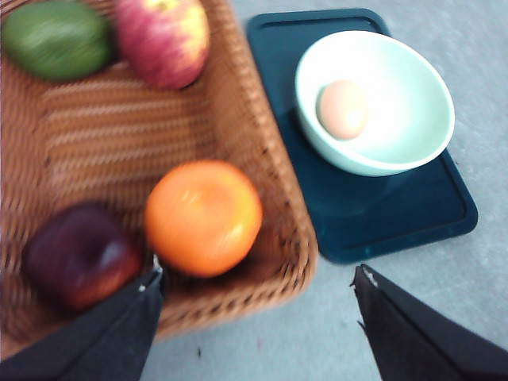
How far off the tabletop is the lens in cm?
The camera is at 28.4 centimeters.
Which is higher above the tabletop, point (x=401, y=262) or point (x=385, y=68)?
It's point (x=385, y=68).
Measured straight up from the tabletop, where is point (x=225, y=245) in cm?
It's 6.7 centimeters up.
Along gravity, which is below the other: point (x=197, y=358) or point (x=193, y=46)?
It's point (x=197, y=358).
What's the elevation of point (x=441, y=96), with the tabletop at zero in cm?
Its height is 5.1 centimeters.
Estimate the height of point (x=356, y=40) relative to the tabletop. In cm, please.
It's 4.6 centimeters up.
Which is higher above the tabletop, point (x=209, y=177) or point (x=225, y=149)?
Point (x=209, y=177) is higher.
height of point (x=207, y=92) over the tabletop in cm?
It's 1.6 centimeters up.
